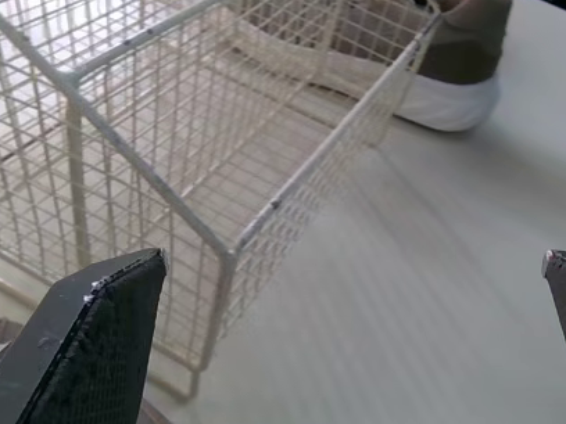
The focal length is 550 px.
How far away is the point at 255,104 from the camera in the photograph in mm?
410

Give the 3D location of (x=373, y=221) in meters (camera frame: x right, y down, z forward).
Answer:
(0.059, 0.006, 0.353)

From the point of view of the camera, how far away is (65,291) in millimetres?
77

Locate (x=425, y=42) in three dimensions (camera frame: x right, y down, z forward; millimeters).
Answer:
(89, -107, 339)

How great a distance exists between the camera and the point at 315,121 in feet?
1.353

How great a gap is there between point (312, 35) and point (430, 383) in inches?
10.11

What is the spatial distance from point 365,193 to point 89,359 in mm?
314

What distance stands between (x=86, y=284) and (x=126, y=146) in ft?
0.296

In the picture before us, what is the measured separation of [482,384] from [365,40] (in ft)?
0.812

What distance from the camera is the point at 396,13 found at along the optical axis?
37.1 centimetres

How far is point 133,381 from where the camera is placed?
83 millimetres

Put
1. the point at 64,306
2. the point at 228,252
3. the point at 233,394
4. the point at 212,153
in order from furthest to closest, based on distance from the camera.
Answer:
the point at 212,153 > the point at 233,394 > the point at 228,252 > the point at 64,306

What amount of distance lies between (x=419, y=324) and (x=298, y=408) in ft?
0.297

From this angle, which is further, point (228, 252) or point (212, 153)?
point (212, 153)

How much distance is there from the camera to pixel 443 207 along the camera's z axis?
1.238 ft

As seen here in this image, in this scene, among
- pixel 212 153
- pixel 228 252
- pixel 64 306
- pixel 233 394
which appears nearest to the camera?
pixel 64 306

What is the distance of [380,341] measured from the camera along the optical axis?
11.40 inches

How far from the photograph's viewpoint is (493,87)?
0.437 metres

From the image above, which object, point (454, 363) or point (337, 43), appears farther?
point (337, 43)

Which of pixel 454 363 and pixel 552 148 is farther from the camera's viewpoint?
pixel 552 148

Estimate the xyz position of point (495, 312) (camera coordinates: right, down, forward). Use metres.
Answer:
(0.129, 0.061, 0.322)

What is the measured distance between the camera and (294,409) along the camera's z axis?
0.825 ft
